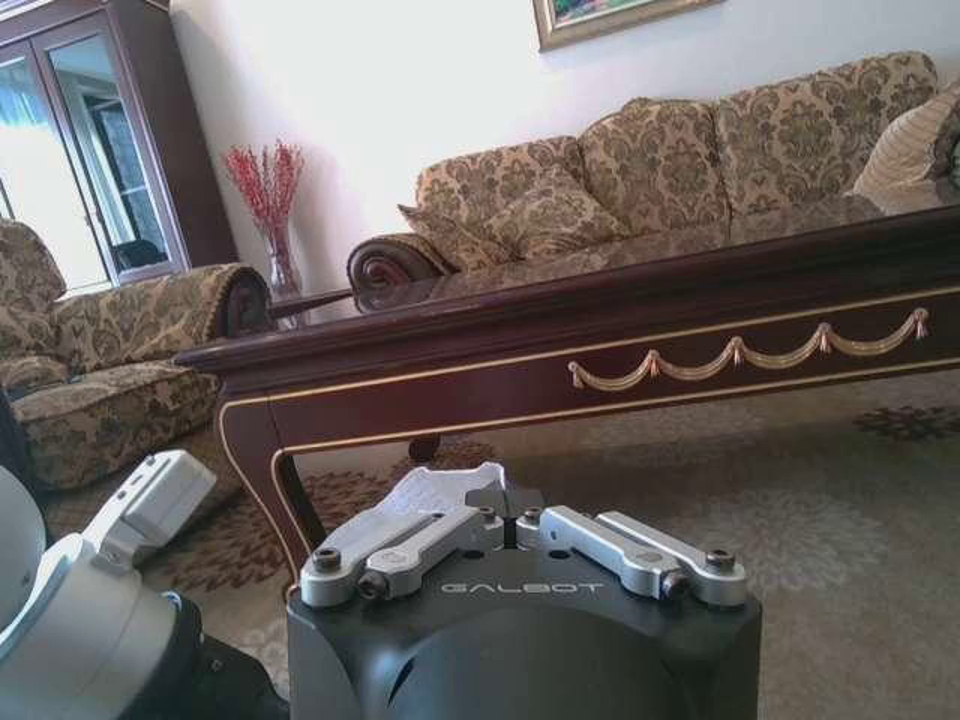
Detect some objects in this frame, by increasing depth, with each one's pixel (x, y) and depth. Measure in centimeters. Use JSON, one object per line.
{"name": "dark wooden coffee table", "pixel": [773, 305], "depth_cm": 76.1}
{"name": "brown floral sofa", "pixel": [92, 386], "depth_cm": 124.6}
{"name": "striped beige pillow", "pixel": [918, 146], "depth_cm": 178.6}
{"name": "patterned throw pillow", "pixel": [465, 249], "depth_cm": 214.2}
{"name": "patterned throw pillow", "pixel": [557, 215], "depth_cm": 227.8}
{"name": "brown floral sofa", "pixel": [657, 168], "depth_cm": 235.8}
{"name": "dark wooden cabinet", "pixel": [104, 152], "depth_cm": 284.2}
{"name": "red decorative branch", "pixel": [269, 185], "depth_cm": 292.9}
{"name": "glass vase", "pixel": [285, 281], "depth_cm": 297.8}

